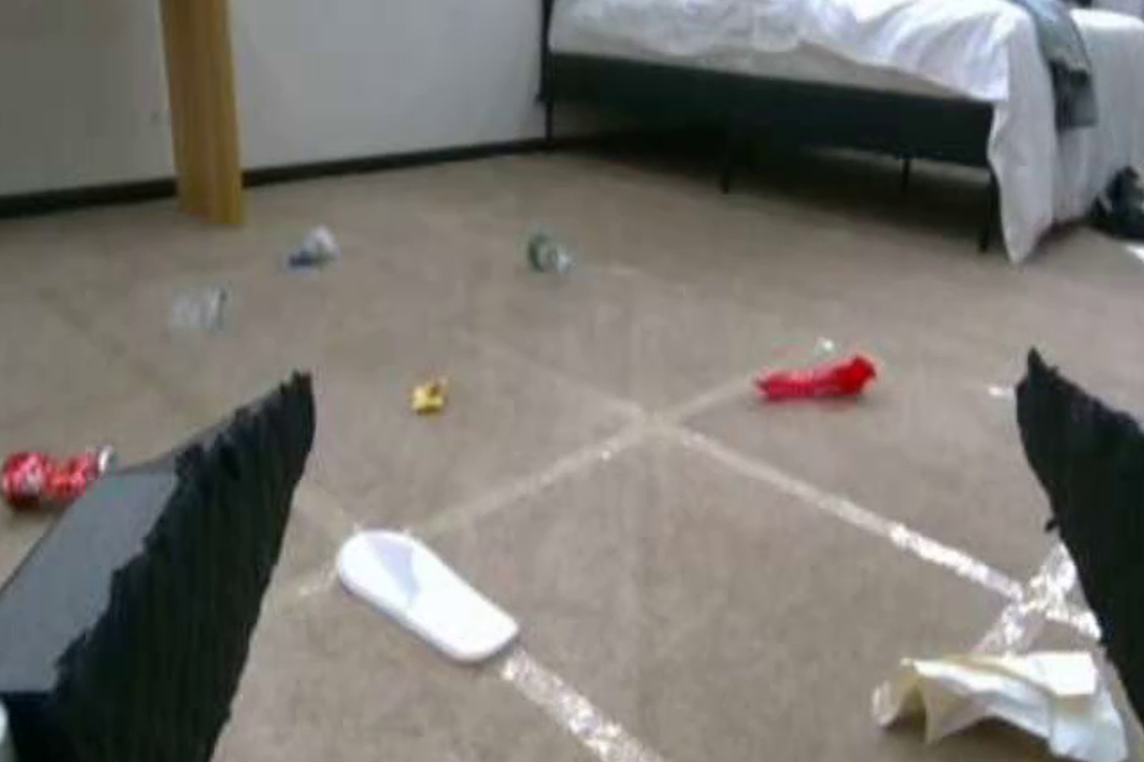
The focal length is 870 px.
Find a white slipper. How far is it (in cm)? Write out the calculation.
Pixel: (388, 566)
Edges: (406, 626), (445, 566)
Apparent size = sqrt((445 - 406)^2 + (626 - 566)^2) = 72 px
Physical size: about 8.4 cm
Distance from the camera = focal length * physical size / apparent size = 870 * 8.4 / 72 = 101.5 cm
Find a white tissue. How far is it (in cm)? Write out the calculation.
Pixel: (1055, 696)
Edges: (895, 676), (1119, 717)
Apparent size = sqrt((1119 - 895)^2 + (717 - 676)^2) = 228 px
Physical size: about 23.0 cm
Distance from the camera = focal length * physical size / apparent size = 870 * 23.0 / 228 = 87.8 cm
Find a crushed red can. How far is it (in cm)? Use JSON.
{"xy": [38, 482], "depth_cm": 112.3}
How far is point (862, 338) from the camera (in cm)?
189.0
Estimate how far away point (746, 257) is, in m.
2.451
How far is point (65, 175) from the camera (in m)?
2.538
